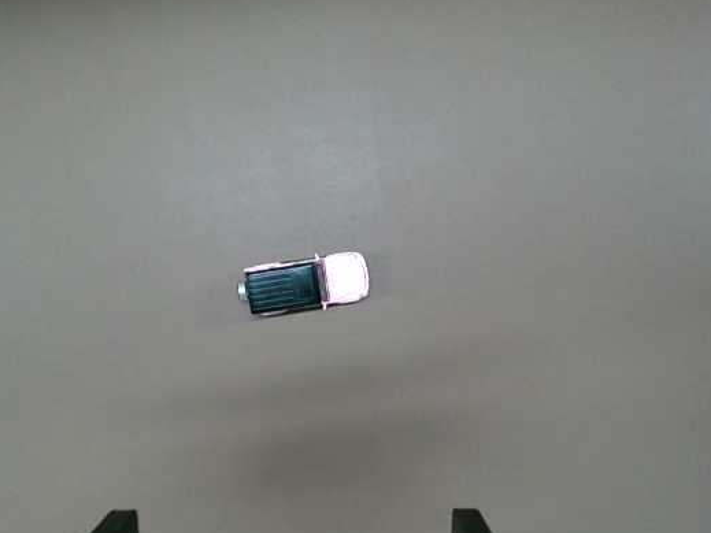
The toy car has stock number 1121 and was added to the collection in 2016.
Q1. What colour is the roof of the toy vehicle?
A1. The toy vehicle's roof is a dark green or teal.

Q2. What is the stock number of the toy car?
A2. The toy car's stock number is 1121.

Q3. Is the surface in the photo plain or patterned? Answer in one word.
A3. Plain

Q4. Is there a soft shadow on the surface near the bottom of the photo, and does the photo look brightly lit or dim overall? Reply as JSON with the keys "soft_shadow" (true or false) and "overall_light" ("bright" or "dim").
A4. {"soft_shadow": true, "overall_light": "dim"}

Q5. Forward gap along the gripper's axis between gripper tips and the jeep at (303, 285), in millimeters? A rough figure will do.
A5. 377 mm

